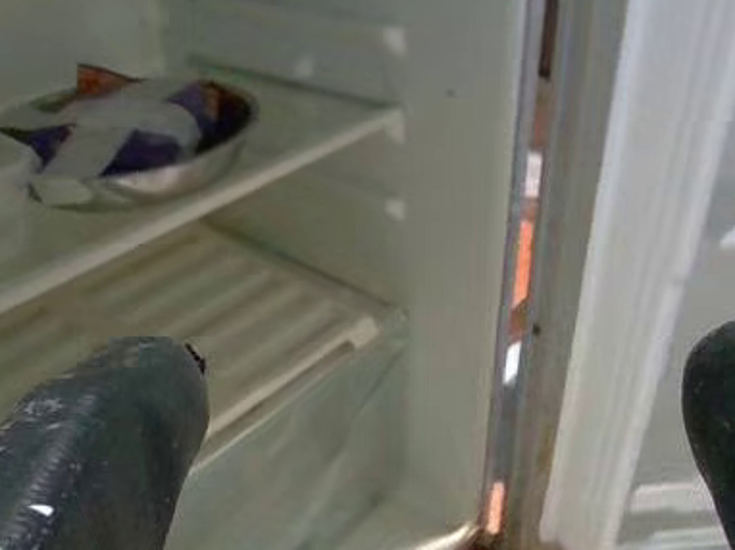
Input: How far away does the point at [360, 458] sit from the point where this was shot, in centimetres? Return JSON.
Output: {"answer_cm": 71.1}
Input: dist the point at [31, 277] to the point at [660, 214], in centimetres? Return JSON.
Output: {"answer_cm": 34.8}
Input: Depth to the point at [660, 214], please. Answer in centimetres. Return JSON.
Output: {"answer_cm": 45.6}
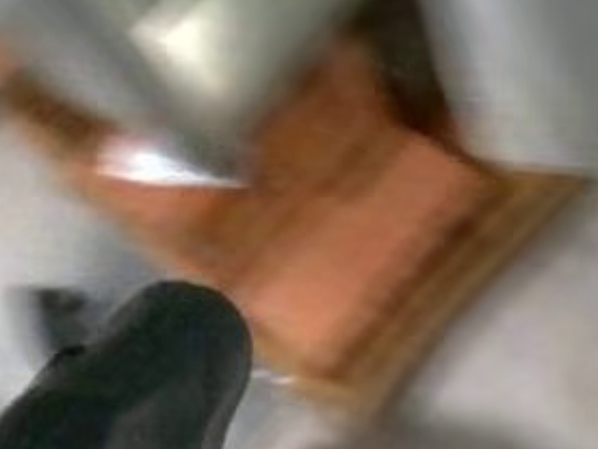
Input: How far away does the point at [72, 296] sit from the point where this was shot, in centimetres? Return JSON.
Output: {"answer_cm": 87.0}
Input: dist the point at [586, 278] to the point at [72, 296], in centimetres? Return JSON.
Output: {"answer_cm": 48.2}
Input: Depth to the point at [111, 432], please. Answer in centimetres. Return JSON.
Output: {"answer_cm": 7.2}
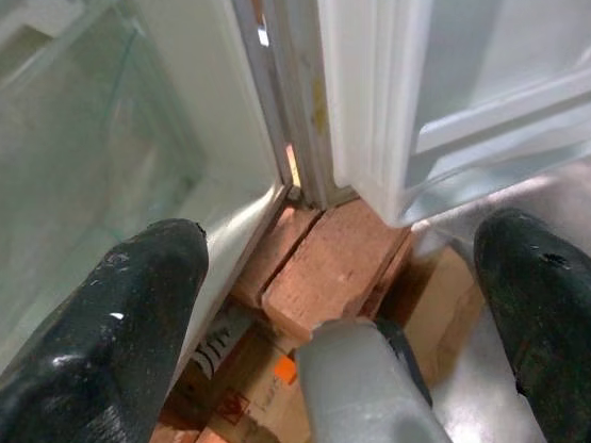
Input: How far away does the point at [225, 339] sit from the point where this was shot, in centimetres? Return JSON.
Output: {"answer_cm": 64.6}
Input: dist the point at [573, 263] to the point at [463, 293], in centimetres? Return JSON.
Output: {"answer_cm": 61.4}
Input: Depth to the point at [346, 20], please. Answer in centimetres. Return JSON.
Output: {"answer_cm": 25.6}
